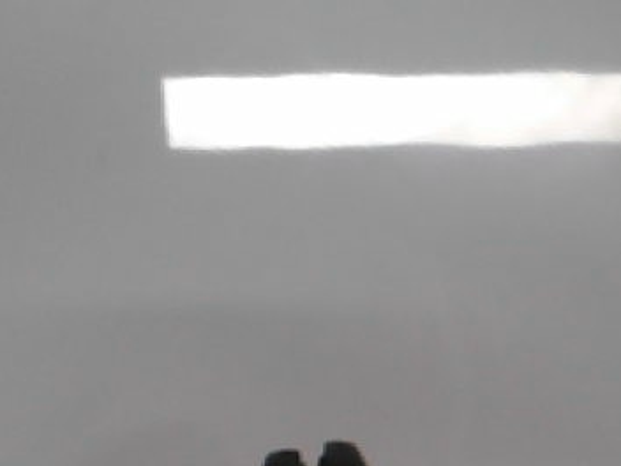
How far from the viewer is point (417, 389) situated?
0.185 meters

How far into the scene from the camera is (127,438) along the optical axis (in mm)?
180

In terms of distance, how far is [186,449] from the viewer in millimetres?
180

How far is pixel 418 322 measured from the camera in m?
0.189

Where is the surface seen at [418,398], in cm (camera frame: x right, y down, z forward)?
(2.3, 3.5, 18.5)

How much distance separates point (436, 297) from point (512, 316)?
1.7 centimetres

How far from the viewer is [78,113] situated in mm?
197

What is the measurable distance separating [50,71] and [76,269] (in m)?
0.046

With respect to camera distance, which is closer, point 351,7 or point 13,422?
point 13,422

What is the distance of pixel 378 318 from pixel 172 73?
7.3 centimetres

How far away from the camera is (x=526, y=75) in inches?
8.06

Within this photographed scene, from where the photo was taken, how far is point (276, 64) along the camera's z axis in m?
0.202

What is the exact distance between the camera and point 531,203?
19.6 cm

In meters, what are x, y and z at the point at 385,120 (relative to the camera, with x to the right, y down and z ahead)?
(0.017, -0.025, 0.200)

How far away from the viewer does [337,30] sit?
0.670 feet

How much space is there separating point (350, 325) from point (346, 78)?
57 mm

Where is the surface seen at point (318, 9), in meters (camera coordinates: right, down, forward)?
(0.002, -0.052, 0.206)

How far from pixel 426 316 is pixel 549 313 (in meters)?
0.027

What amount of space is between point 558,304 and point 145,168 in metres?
0.096
